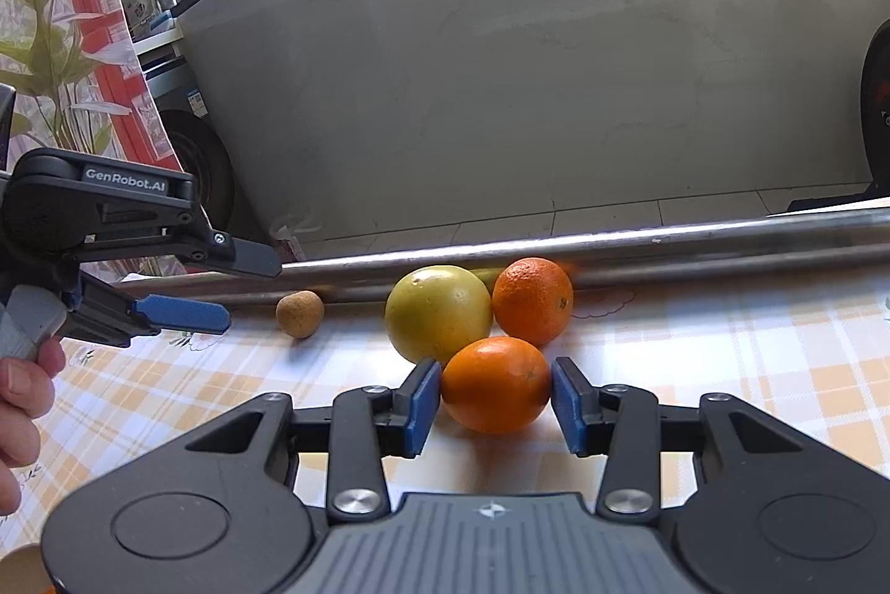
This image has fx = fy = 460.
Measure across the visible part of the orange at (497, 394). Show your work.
Actual size ≈ 3.1 cm
Opposite edges: (493, 337), (500, 434)
Size in pixels = sqrt((500 - 493)^2 + (434 - 337)^2) = 97 px
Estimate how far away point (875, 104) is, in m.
0.739
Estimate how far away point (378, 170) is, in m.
1.372
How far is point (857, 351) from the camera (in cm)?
14.1
